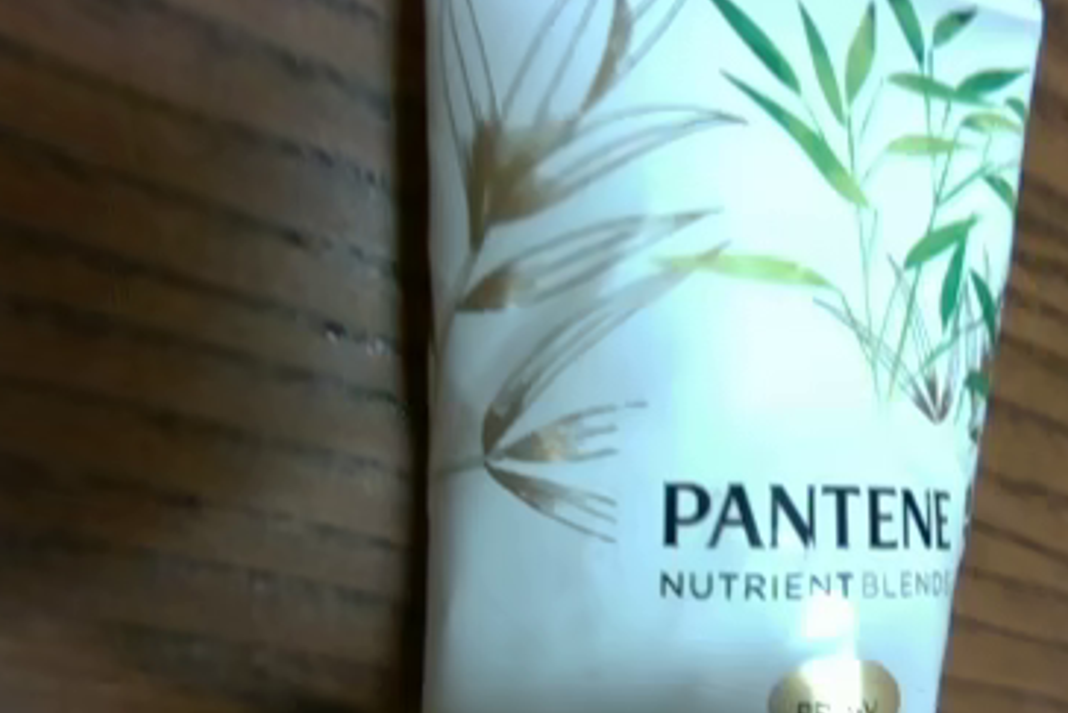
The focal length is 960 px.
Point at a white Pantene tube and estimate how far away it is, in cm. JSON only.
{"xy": [734, 98], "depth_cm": 7.8}
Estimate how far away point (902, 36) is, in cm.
8.2
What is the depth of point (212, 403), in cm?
9.1
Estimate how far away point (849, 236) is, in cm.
8.1
